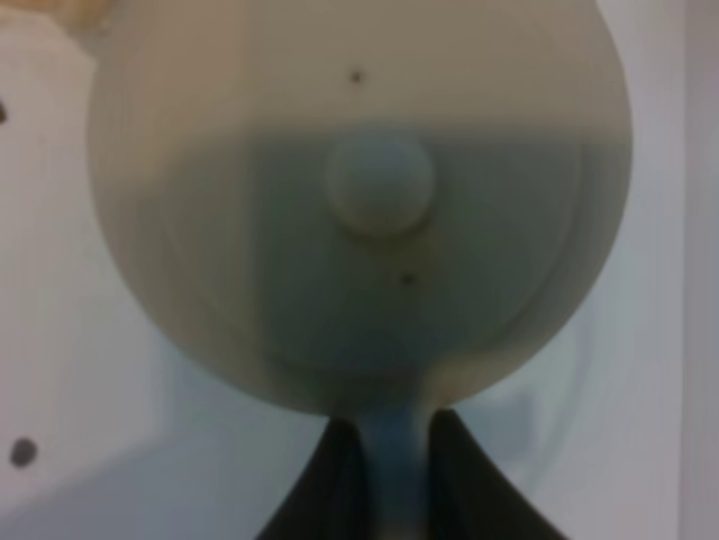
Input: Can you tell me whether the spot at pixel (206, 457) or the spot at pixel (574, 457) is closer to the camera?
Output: Closer: the spot at pixel (206, 457)
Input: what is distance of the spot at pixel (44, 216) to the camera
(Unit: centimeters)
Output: Roughly 14.9 centimetres.
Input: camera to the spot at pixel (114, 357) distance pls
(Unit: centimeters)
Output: It's roughly 15.9 centimetres from the lens.
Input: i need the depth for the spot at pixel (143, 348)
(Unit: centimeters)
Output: Maybe 16.3 centimetres.
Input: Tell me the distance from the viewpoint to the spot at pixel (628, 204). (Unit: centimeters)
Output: Close to 27.7 centimetres.
